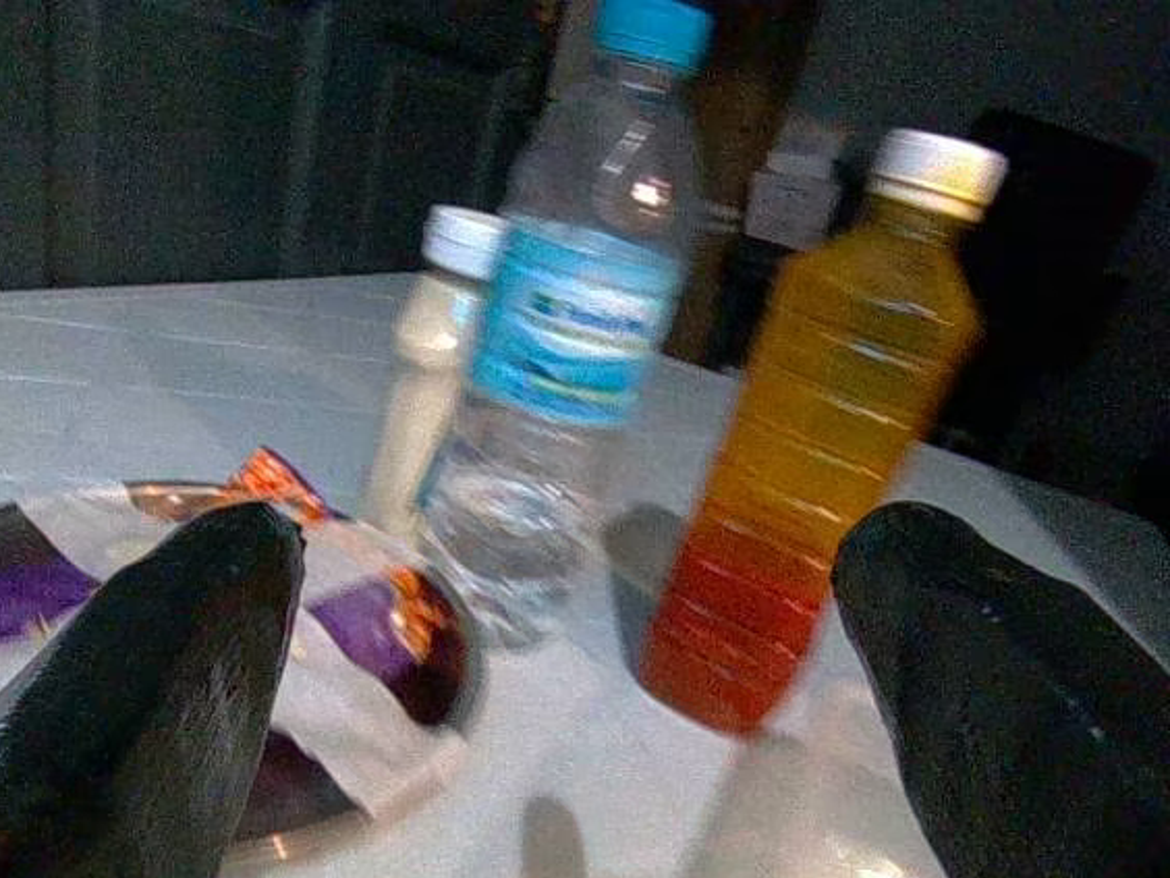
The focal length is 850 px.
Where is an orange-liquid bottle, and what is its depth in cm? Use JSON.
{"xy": [868, 333], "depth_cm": 22.2}
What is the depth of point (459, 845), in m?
0.210
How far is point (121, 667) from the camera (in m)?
0.063
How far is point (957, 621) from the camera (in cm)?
7.6
